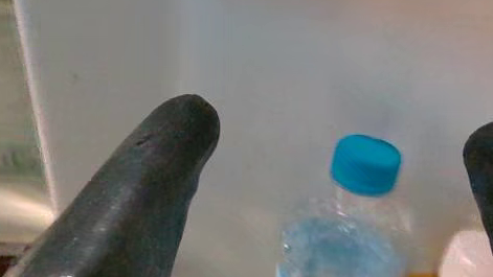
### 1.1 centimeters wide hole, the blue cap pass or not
No.

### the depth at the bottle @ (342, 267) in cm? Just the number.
17

